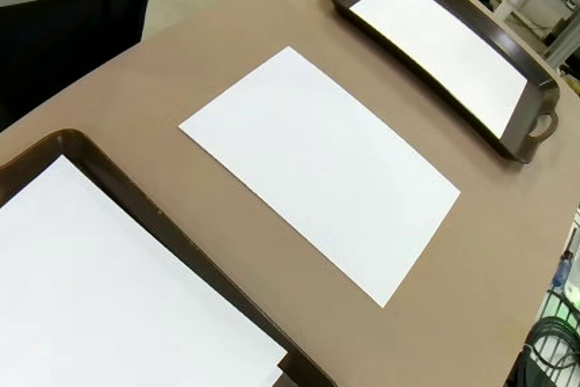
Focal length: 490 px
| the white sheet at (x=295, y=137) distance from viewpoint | 22 in |
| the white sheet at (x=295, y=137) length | 12 in |
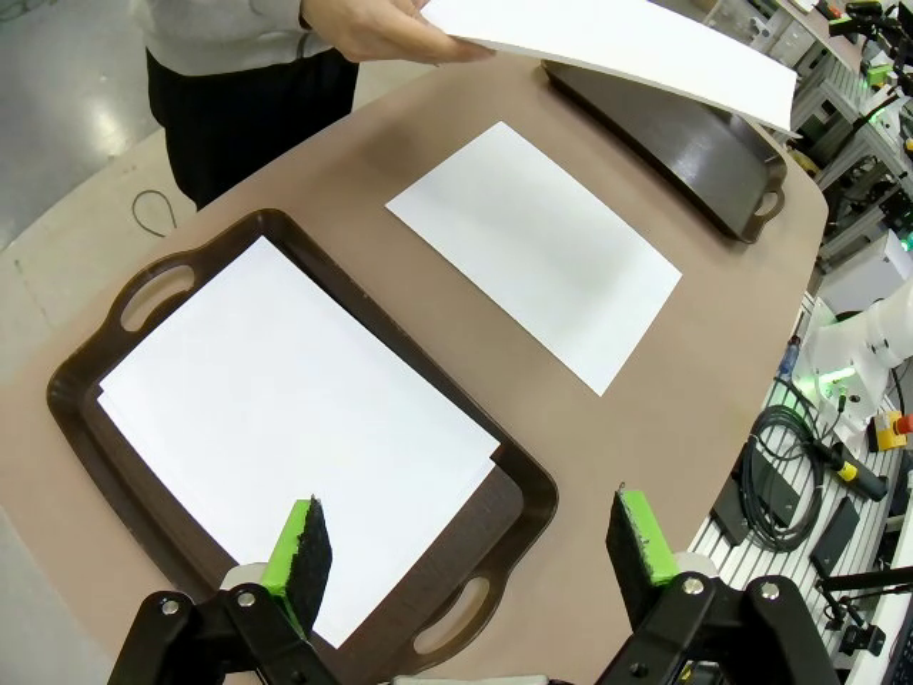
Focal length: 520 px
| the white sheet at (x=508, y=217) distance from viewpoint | 22 in |
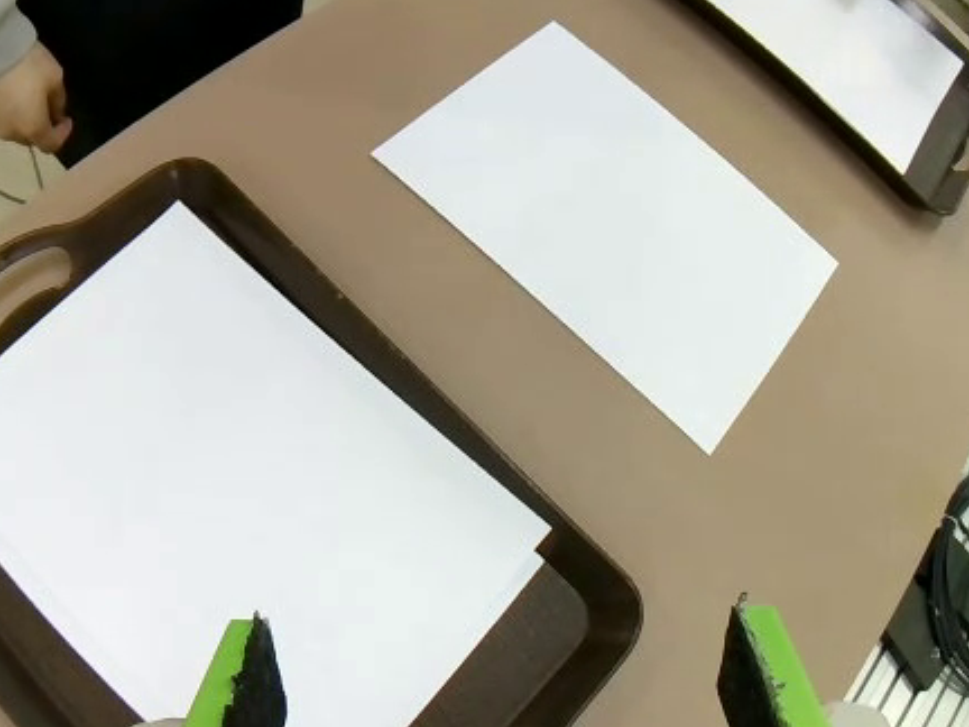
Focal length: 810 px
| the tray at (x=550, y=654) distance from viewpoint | 17 in |
